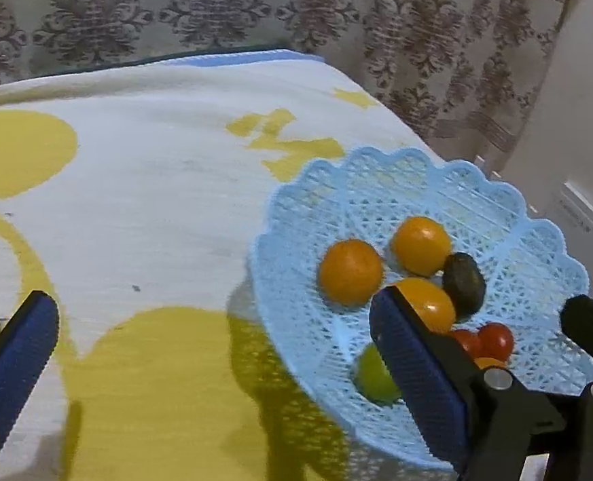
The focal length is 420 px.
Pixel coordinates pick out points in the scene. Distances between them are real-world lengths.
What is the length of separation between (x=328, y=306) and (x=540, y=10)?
0.88 meters

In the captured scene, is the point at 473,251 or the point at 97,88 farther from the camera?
the point at 97,88

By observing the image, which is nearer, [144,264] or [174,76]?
[144,264]

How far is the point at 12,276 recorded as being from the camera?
22.1cm

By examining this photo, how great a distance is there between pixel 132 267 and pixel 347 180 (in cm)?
15.0

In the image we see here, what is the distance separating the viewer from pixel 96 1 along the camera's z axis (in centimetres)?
37.3

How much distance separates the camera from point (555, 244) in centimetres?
25.1

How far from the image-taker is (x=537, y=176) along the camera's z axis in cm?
93.6

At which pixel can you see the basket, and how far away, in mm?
(545, 381), 205 mm

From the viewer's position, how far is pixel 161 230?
0.27 m

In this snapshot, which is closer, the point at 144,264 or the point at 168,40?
the point at 144,264

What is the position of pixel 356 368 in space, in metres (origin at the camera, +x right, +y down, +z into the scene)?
(0.033, 0.068, 0.214)

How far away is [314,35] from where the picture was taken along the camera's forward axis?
57.2 centimetres

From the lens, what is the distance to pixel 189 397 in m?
0.20

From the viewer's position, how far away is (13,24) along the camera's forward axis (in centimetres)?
34.1

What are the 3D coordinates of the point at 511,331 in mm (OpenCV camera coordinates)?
(146, 65, 251)

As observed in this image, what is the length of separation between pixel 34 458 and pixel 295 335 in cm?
14.7

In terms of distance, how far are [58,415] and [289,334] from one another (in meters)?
0.13
